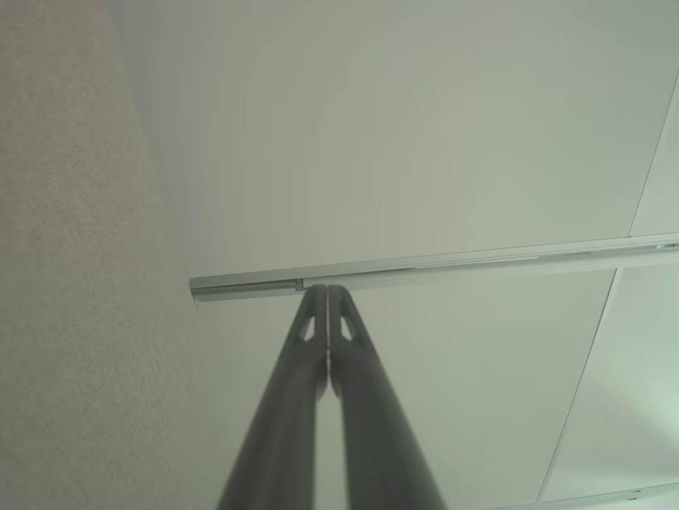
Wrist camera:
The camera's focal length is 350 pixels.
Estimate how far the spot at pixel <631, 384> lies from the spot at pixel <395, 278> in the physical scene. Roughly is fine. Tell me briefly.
approx 712 mm
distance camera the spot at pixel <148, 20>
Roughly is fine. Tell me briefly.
Its depth is about 511 mm.
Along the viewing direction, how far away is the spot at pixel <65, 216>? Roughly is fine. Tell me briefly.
I'd say 209 mm.
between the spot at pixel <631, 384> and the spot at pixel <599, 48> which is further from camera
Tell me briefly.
The spot at pixel <631, 384> is deeper.
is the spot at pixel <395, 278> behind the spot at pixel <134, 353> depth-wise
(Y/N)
Y
